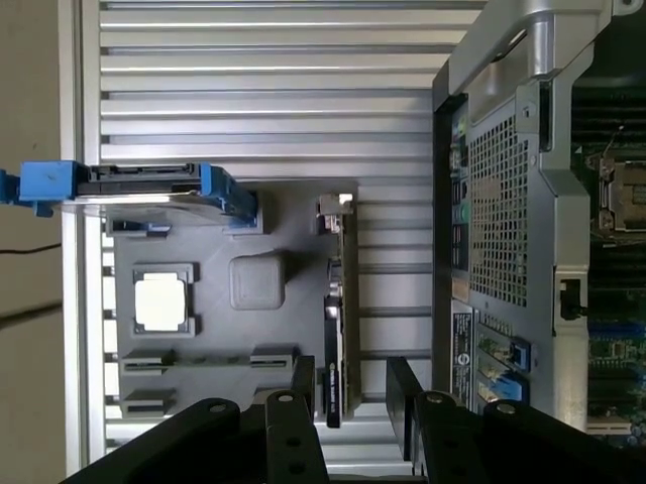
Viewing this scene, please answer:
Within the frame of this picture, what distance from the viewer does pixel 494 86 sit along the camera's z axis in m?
0.256

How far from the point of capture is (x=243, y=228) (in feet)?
1.047

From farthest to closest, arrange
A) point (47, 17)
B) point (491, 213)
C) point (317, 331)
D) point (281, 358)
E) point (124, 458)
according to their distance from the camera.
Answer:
point (47, 17)
point (317, 331)
point (281, 358)
point (491, 213)
point (124, 458)

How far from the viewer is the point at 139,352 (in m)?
0.348

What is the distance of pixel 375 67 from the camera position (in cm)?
35.6

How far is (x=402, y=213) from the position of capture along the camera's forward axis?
1.177 ft

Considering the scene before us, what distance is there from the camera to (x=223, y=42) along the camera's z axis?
0.357 m

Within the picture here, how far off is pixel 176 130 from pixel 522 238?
0.975ft

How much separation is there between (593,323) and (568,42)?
24.9 cm

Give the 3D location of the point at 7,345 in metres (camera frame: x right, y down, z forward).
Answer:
(-0.953, 0.299, 1.189)

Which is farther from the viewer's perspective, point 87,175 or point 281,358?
point 281,358

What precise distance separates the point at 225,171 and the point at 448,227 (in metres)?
0.203

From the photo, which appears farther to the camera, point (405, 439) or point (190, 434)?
point (405, 439)

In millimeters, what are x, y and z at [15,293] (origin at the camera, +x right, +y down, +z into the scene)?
(-921, 143, 1179)

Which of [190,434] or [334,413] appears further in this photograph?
[334,413]

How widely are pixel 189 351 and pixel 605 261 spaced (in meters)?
0.369

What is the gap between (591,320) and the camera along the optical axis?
34.0cm

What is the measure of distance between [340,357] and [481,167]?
0.546 ft

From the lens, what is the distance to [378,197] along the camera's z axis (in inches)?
14.12

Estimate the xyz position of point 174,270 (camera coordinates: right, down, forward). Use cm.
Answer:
(-12.9, 2.1, 34.3)

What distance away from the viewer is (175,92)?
14.09 inches

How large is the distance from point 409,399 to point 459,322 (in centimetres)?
23.9

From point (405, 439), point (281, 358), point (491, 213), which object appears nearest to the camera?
point (405, 439)
